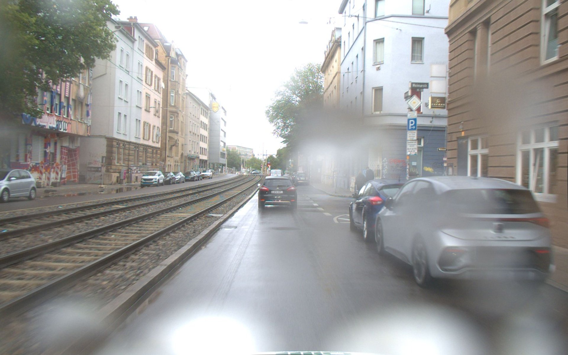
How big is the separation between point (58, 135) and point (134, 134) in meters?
14.1

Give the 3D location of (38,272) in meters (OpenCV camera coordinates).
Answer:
(-3.92, 1.45, 7.46)

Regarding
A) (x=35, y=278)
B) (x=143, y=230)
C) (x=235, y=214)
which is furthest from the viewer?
(x=235, y=214)

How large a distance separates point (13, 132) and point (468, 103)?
3091 centimetres

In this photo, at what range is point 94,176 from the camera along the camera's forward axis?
47876 mm

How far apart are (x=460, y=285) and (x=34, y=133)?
37508 mm

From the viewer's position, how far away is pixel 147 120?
59565 mm

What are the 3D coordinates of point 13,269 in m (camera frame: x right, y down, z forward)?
(-4.33, 1.41, 7.50)

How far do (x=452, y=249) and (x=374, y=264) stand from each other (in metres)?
2.58

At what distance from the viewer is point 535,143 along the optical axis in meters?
11.9

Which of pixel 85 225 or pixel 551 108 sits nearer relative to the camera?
pixel 551 108

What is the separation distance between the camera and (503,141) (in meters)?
13.4

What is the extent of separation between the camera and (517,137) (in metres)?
12.6

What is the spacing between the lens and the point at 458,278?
20.3 feet

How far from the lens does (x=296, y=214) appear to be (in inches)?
774

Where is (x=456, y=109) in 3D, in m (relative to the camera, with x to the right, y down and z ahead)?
(5.93, -2.19, 16.92)

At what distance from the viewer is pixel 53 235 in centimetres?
1135

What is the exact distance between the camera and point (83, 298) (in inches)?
232

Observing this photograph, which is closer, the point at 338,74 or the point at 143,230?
the point at 143,230

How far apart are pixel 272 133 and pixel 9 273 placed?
223 feet

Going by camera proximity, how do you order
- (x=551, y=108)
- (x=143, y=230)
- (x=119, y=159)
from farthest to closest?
(x=119, y=159)
(x=143, y=230)
(x=551, y=108)

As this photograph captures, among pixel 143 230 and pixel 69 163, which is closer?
pixel 143 230

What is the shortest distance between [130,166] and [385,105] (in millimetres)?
31428
